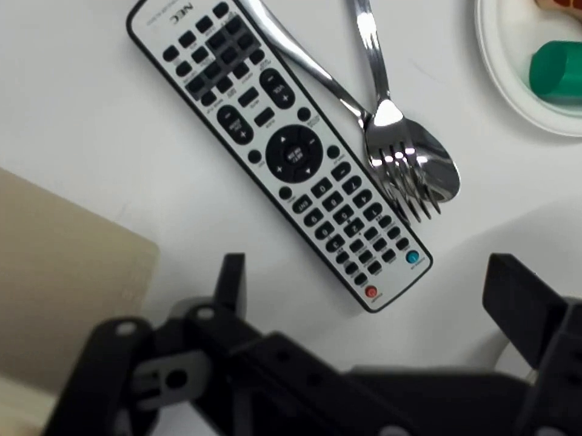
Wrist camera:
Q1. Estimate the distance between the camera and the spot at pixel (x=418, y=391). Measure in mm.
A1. Approximately 90 millimetres.

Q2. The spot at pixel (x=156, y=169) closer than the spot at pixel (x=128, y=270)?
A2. Nope.

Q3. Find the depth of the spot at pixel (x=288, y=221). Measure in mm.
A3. Approximately 266 millimetres.

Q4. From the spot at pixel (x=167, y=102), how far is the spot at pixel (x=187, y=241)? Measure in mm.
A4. Approximately 78 millimetres.

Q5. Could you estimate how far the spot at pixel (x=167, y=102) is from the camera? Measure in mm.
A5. Approximately 236 millimetres.

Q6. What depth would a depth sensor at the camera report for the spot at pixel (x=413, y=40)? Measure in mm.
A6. Approximately 255 millimetres.

